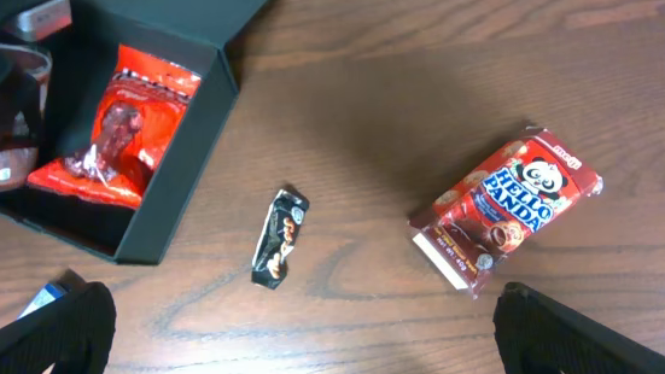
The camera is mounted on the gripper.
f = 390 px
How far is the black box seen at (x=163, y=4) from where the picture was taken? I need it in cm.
32.6 cm
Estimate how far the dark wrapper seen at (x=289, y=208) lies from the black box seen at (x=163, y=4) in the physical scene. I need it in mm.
202 mm
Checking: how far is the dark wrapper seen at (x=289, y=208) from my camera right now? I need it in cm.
34.0 cm
